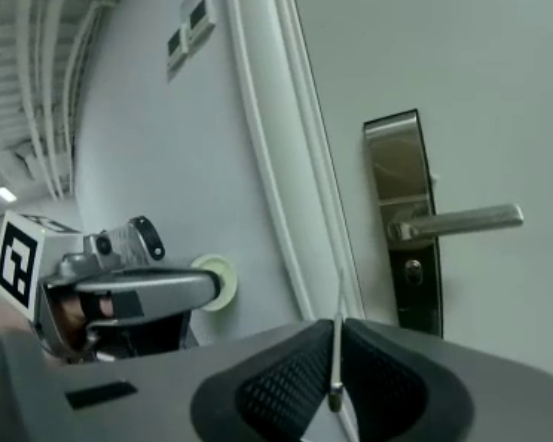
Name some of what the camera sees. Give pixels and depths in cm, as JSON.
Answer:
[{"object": "keyhole", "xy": [411, 271], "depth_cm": 25.5}, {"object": "lock plate", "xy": [397, 213], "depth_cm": 24.6}]

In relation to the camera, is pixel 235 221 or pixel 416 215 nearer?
pixel 416 215

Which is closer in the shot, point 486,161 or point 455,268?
point 486,161

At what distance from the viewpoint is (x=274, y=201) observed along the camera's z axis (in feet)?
1.157

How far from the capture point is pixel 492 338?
0.203 meters

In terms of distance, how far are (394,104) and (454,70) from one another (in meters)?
0.080

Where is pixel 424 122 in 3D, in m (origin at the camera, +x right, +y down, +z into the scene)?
(0.163, -0.113, 0.203)

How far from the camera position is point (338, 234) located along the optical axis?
324 mm

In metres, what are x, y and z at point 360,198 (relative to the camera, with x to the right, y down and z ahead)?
(0.113, -0.030, 0.287)

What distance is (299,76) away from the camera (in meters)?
0.287

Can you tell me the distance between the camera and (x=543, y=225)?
136mm

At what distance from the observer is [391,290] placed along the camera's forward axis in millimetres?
295

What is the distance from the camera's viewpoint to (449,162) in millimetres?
197

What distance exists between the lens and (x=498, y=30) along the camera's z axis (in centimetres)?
11.1

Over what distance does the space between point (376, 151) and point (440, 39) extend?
0.154m

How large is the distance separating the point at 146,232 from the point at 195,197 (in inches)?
8.46

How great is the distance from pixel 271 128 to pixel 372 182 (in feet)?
0.554

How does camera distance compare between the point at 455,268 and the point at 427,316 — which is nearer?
the point at 455,268
